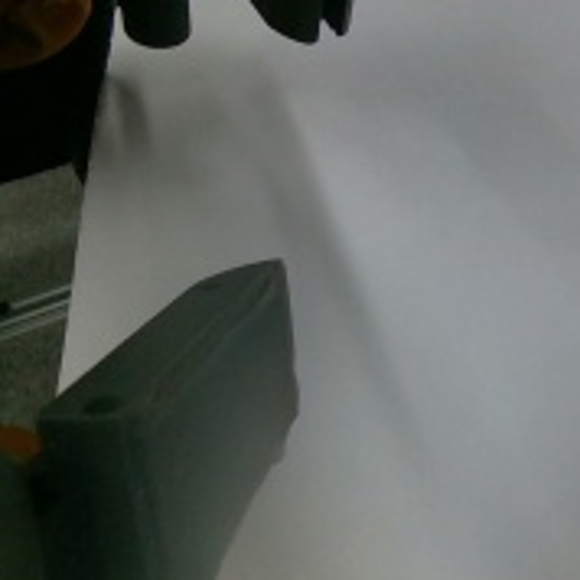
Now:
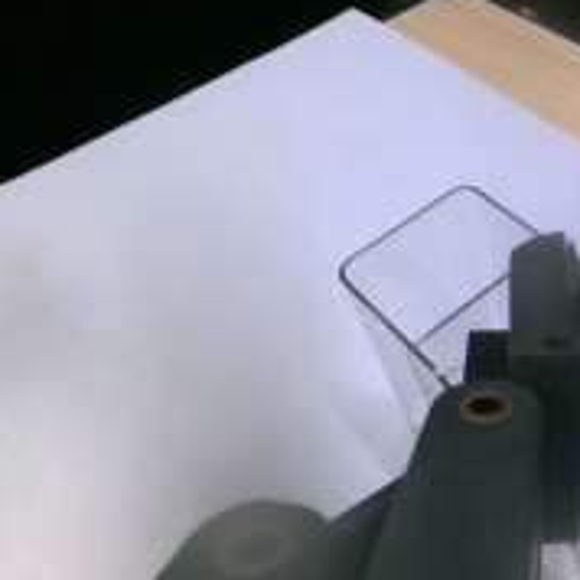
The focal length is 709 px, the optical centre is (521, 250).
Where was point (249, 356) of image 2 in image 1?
out of view
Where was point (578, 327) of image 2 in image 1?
on the gripper
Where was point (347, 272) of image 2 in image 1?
out of view
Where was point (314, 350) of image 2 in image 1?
out of view
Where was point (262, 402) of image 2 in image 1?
out of view
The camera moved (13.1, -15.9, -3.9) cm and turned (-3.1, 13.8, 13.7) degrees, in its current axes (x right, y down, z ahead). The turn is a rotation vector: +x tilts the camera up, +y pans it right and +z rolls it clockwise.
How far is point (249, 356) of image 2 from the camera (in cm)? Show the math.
Match in image 1: out of view, so can't triangulate
Estimated depth ≈ 35.0 cm
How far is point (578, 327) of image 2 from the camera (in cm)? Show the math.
Match in image 1: it moves with the camera, so can't triangulate
Estimated depth ≈ 8.4 cm
